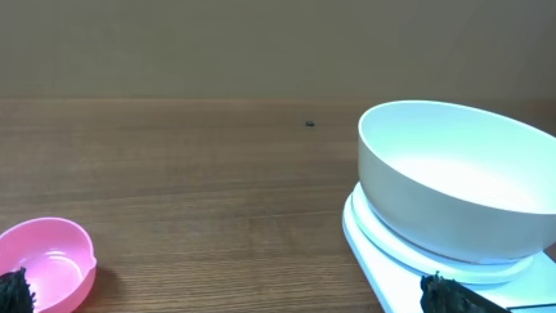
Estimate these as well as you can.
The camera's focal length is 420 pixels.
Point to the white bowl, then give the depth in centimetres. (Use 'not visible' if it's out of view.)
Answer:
(476, 183), 39.6cm
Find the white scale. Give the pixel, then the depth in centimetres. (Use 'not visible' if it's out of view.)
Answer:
(388, 265), 32.4cm
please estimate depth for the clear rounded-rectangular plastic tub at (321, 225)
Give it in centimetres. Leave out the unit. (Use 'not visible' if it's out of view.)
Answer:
not visible
